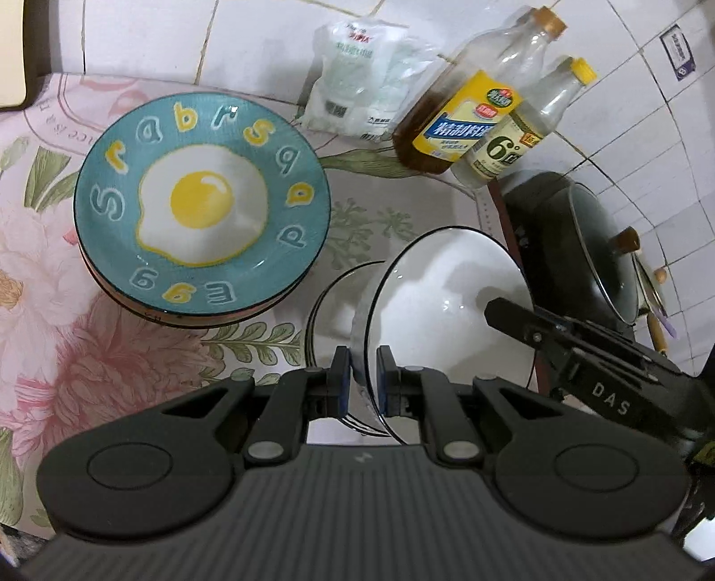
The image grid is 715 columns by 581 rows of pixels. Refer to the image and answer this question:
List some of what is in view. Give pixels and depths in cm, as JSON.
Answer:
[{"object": "white bag", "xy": [358, 81], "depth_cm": 29.2}, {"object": "dark lidded pot", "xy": [590, 250], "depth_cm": 37.1}]

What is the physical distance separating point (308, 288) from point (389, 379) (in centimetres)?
17.6

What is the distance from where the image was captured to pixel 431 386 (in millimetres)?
91

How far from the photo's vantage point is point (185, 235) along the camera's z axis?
0.22m

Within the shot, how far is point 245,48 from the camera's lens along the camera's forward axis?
0.27 meters

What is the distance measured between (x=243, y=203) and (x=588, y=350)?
0.25 m

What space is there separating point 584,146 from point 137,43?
0.65 meters

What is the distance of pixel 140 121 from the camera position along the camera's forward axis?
0.684 feet

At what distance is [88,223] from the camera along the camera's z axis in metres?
0.17

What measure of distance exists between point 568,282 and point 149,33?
0.59 metres

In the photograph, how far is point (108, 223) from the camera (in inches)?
7.27

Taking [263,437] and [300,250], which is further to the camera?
[300,250]

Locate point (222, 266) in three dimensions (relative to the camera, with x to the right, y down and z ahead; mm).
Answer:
(-98, -7, 224)

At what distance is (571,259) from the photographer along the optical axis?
39.0 cm

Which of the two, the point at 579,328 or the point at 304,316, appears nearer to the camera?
the point at 579,328

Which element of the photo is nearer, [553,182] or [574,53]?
[574,53]

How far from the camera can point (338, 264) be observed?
29.8 centimetres

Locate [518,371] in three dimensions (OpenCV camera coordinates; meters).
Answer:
(0.096, 0.058, 0.181)
